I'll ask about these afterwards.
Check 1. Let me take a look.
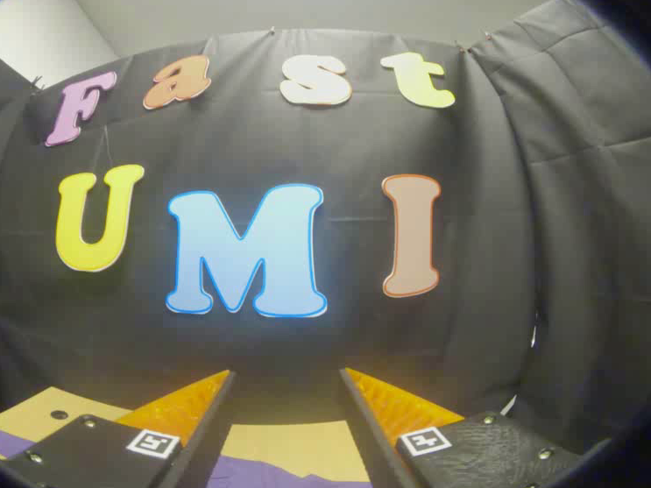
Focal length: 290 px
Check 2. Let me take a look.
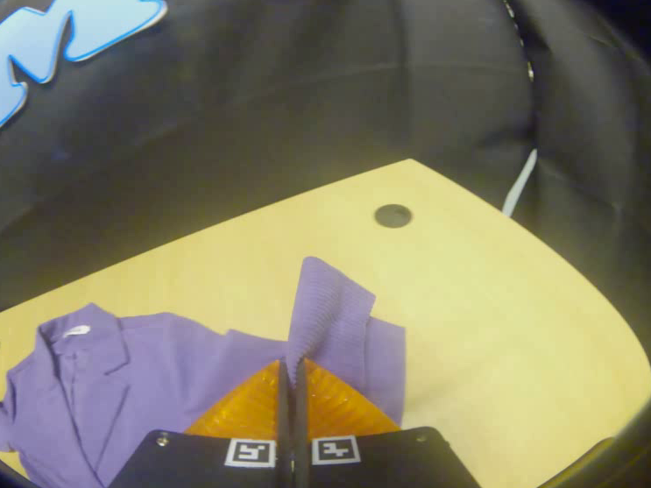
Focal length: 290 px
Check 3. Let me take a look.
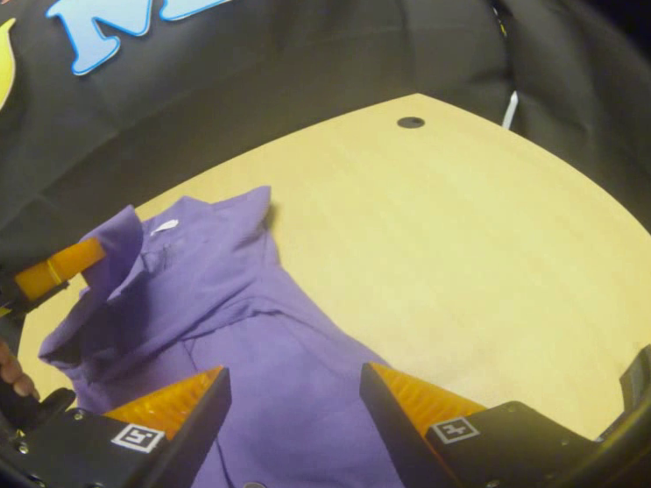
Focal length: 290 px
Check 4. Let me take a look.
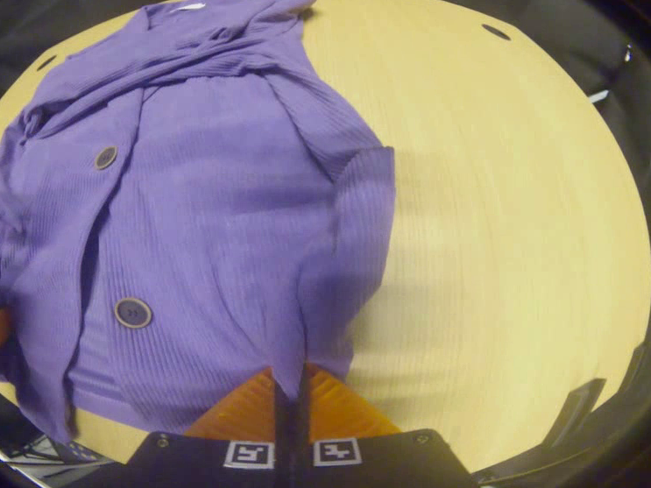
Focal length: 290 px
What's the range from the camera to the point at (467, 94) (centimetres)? 19.3 centimetres.
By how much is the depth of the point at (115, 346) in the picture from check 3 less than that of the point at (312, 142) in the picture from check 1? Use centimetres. 40.7 centimetres.
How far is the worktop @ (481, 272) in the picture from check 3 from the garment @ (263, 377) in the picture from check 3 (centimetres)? 23.6 centimetres.
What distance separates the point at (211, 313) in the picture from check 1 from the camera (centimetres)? 55.1 centimetres.
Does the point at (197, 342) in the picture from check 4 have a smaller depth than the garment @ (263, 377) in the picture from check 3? Yes.
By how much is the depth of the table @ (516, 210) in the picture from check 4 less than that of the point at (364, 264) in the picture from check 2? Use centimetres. 12.7 centimetres.
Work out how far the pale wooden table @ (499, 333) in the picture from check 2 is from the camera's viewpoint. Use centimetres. 20.0 centimetres.
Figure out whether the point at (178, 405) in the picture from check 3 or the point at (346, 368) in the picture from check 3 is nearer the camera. The point at (178, 405) in the picture from check 3.
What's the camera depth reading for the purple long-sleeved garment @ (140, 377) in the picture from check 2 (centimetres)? 19.8 centimetres.
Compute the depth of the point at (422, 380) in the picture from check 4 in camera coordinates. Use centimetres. 13.5 centimetres.
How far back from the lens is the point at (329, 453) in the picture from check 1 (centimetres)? 35.7 centimetres.
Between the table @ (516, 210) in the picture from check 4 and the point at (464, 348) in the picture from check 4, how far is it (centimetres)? 11.2 centimetres.
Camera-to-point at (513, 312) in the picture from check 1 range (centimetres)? 61.5 centimetres.
